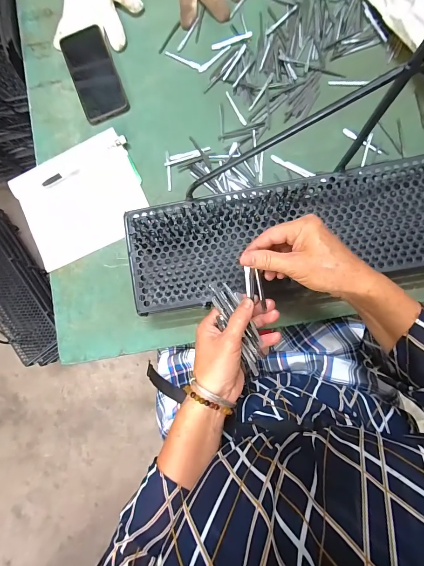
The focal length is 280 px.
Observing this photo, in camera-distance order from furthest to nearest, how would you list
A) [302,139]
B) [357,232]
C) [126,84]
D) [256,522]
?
[126,84] → [302,139] → [357,232] → [256,522]

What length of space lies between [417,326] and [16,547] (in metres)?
1.556

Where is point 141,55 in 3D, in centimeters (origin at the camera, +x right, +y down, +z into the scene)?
(-12.2, -39.6, 49.4)

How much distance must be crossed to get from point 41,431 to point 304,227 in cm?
118.3

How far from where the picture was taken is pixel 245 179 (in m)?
0.455

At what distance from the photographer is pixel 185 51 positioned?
0.487 meters

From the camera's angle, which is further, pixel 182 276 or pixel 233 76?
pixel 233 76

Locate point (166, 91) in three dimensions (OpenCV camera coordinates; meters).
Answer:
(-0.078, -0.326, 0.483)

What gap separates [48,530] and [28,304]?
33.44 inches

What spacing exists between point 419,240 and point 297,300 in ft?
0.559

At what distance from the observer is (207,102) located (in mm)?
476

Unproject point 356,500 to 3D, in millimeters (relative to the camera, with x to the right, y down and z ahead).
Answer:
(106, 159, 207)

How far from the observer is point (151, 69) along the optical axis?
0.490 meters

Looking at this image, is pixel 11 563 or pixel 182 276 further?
pixel 11 563

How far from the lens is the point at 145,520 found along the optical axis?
282 mm

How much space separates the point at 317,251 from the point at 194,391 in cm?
18.8

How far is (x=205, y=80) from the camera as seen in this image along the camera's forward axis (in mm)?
479

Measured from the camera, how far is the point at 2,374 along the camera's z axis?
109.3 cm

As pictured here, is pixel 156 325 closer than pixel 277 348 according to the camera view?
Yes

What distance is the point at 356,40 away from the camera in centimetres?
46.4

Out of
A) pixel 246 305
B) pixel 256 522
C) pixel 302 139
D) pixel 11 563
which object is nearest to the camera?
pixel 256 522

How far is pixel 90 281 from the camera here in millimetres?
461

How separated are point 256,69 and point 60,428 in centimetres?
123.9
